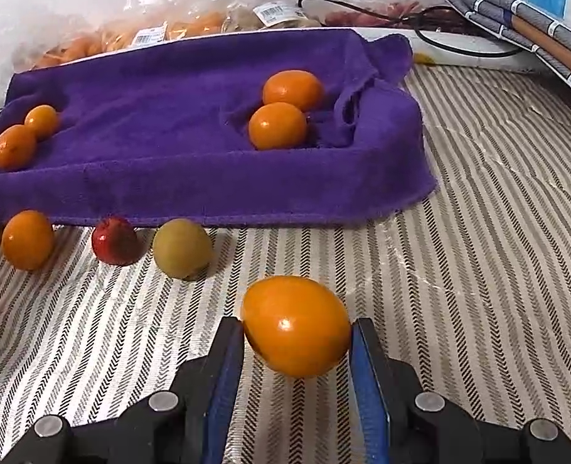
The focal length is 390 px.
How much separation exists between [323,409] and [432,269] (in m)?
0.08

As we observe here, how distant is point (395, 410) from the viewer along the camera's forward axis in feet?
0.24

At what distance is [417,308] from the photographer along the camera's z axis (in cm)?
14.9

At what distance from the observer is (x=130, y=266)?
18.2 centimetres

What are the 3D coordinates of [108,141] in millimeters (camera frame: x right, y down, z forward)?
(-135, -68, 267)

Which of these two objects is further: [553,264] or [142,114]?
[142,114]

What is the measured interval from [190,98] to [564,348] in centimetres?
30.2

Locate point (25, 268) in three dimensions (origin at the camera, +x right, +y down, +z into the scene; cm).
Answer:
(-14.3, 2.0, 17.7)

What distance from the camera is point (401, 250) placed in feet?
0.56

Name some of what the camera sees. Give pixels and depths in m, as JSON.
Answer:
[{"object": "striped quilt", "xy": [539, 275], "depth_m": 0.151}, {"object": "purple towel", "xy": [162, 142], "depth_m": 0.252}, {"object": "smooth orange fruit", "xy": [295, 326], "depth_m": 0.106}]

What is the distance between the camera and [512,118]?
25.5 cm

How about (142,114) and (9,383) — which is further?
(142,114)

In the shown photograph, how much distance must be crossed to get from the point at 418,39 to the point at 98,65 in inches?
12.49

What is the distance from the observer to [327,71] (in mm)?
291

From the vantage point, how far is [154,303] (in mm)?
164

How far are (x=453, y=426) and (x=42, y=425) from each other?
0.276ft

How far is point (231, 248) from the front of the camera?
18.5 centimetres

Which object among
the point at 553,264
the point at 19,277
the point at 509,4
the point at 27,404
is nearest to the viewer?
the point at 27,404
